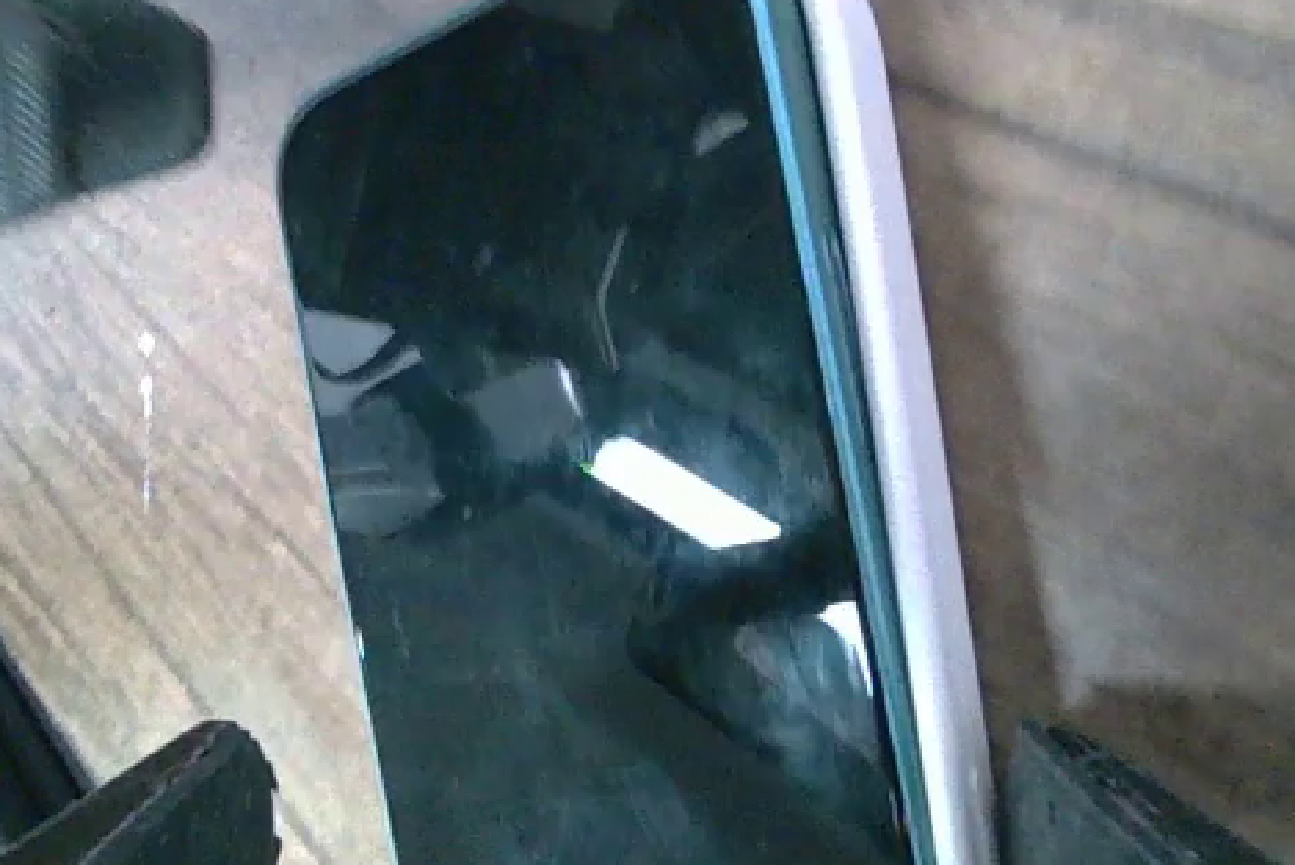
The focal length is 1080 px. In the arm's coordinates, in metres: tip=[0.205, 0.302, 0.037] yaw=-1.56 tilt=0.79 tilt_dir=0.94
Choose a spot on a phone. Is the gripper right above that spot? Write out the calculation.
Phone: at (597, 222)
Where the gripper would land: (691, 766)
Offset right in the image: about -0.007 m
Offset up in the image: about 0.051 m
Image right, in the arm's axes = (cos(yaw), sin(yaw)) = (cos(-1.56), sin(-1.56)) = (0.011, -1.000)
Image up, in the arm's axes = (-sin(yaw), cos(yaw)) = (1.000, 0.011)
Move = offset right * image right + offset up * image up = -0.007 * (0.011, -1.000) + 0.051 * (1.000, 0.011) = (0.051, 0.008) m
New position = tip + move = (0.205, 0.302) + (0.051, 0.008) = (0.256, 0.310) m
Distance to move = sqrt(0.051^2 + 0.008^2) = 0.052 m
Lined up (within 0.02 m)? 0.052 >= 0.02, so no
